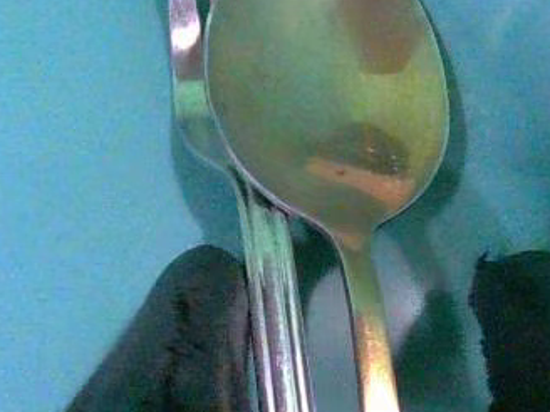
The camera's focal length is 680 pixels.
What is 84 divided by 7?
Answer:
84 divided by 7 is 12.
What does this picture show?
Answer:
It shows a metal spoon and what looks like a fork side by side on a blue-green surface, with dark gripper fingers on either side.
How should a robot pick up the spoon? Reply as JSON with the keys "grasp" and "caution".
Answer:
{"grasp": "Close the fingers gently on both sides of the spoon's handle.", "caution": "The other utensil lies right beside it, so avoid catching both, and the smooth metal may slip."}
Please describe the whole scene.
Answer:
A shiny metal spoon lies partly over another piece of metal cutlery that looks like a fork, both on a blue-green surface. Dark gripper fingers reach in from the lower left and lower right. The image is a little grainy, and the metal shows reflections and shadows.
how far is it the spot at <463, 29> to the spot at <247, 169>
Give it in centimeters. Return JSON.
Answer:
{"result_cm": 5}
